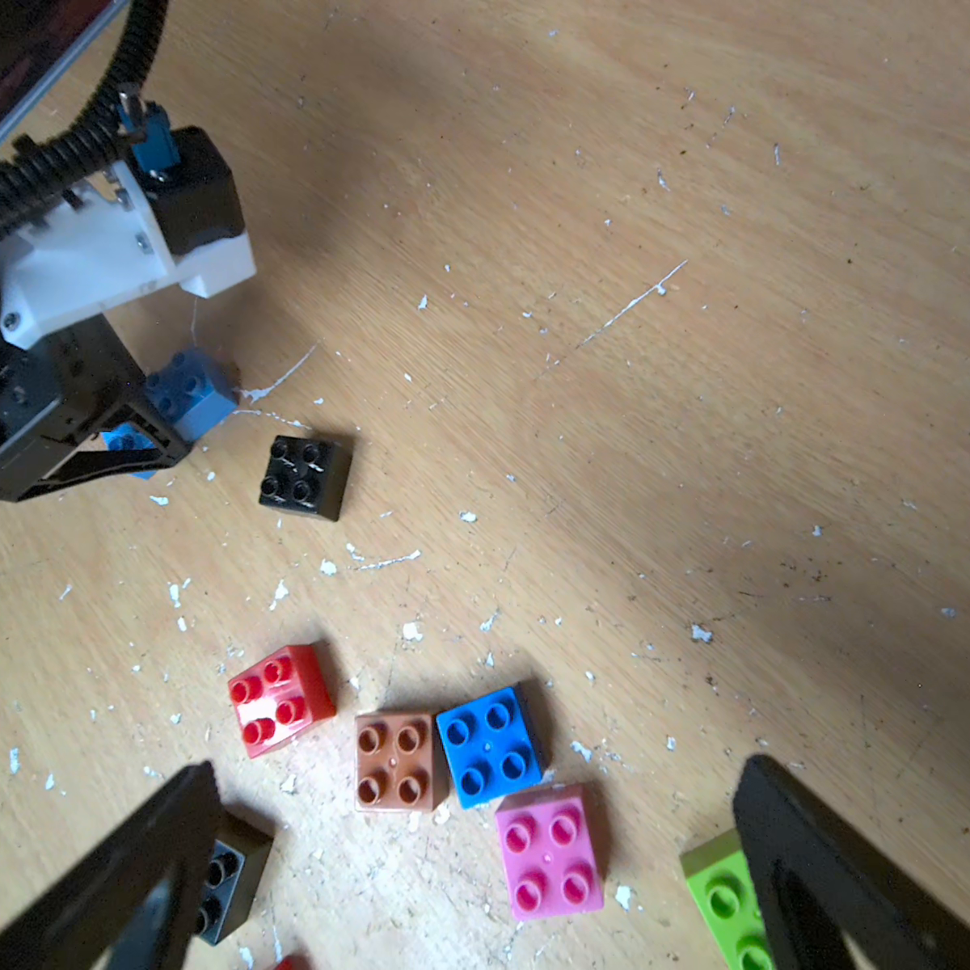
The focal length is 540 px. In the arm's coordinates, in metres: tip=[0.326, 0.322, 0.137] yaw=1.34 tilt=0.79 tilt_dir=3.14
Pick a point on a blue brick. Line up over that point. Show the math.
Blue brick: pixel (488, 744)
Going straight down, the gripper lands at: (534, 723)
Error right in the image ≈ -0.017 m
Error up in the image ≈ -0.007 m
Image right, in the arm's axes = (cos(yaw), sin(yaw)) = (cos(1.34), sin(1.34)) = (0.229, 0.973)
Image up, in the arm's axes = (-sin(yaw), cos(yaw)) = (-0.973, 0.229)
Move = error right * image right + error up * image up = -0.017 * (0.229, 0.973) + (-0.007) * (-0.973, 0.229) = (0.003, -0.018) m
New position = tip + move = (0.326, 0.322) + (0.003, -0.018) = (0.329, 0.304) m
Length of the move = sqrt(0.003^2 + (-0.018)^2) = 0.018 m
Lined up before the move (within 0.02 m)? 0.018 < 0.02, so yes
